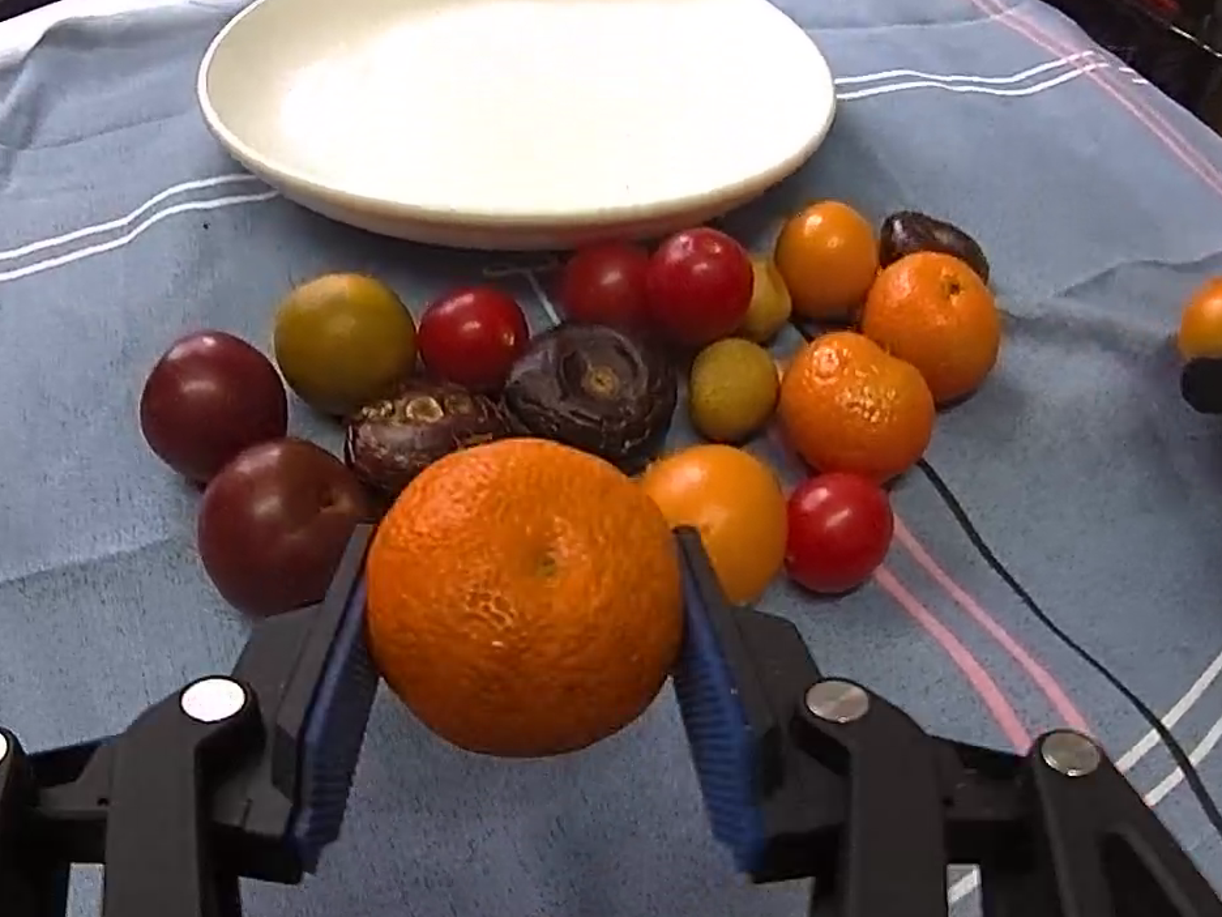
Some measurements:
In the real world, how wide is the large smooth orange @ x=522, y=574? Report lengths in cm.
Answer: 4.0 centimetres
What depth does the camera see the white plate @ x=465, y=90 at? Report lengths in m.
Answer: 0.331 metres
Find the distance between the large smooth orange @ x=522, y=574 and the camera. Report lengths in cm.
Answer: 9.4 centimetres
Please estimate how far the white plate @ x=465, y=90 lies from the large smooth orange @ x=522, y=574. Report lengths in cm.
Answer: 27.6 centimetres
